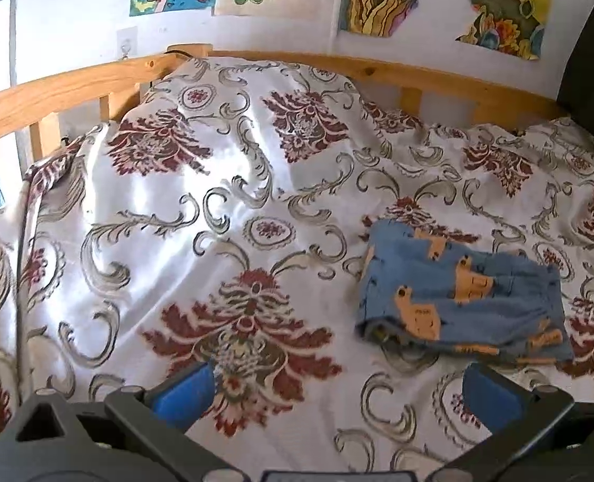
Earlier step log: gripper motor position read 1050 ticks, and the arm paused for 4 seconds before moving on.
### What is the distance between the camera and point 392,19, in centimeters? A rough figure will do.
82

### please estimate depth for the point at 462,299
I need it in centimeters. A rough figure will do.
35

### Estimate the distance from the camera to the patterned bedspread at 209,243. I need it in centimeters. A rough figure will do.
42

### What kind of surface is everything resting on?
A patterned cloth, apparently covering a bed

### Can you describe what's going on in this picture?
A gripper with two blue-padded fingers is held over a patterned cloth with red and grey designs, where a folded blue garment with orange animal shapes lies in front of a wooden rail.

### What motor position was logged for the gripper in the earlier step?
1050 ticks

